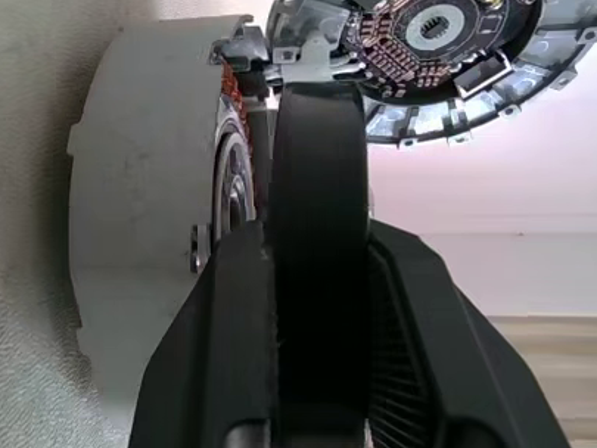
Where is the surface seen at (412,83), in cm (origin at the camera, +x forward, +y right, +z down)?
(17.2, 3.4, -4.2)

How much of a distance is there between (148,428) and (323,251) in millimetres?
33

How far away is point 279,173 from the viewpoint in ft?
0.29

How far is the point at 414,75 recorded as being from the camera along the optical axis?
17.0 cm

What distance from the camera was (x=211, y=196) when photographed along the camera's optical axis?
0.10 meters

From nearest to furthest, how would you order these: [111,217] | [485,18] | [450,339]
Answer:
[450,339]
[111,217]
[485,18]

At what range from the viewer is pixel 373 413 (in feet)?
0.26

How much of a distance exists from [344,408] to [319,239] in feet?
0.07

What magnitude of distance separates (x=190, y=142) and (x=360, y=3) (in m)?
0.07

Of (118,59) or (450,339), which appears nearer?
(450,339)

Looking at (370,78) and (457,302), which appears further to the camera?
(370,78)

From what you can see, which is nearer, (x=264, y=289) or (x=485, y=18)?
(x=264, y=289)

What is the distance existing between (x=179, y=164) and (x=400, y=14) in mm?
83

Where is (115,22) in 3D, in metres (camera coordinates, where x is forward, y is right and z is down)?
(0.150, -0.049, -0.054)

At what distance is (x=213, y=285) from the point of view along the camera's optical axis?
0.07 meters

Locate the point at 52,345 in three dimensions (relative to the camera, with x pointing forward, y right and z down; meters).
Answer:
(0.116, -0.050, 0.025)

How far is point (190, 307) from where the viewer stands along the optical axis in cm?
7.1

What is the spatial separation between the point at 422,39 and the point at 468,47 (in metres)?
0.01

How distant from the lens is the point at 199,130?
0.352ft

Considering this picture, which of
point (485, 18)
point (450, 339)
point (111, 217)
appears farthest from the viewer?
point (485, 18)

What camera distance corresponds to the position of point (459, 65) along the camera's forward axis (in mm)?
168

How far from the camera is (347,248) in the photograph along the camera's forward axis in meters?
0.08

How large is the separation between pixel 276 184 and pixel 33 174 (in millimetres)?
52
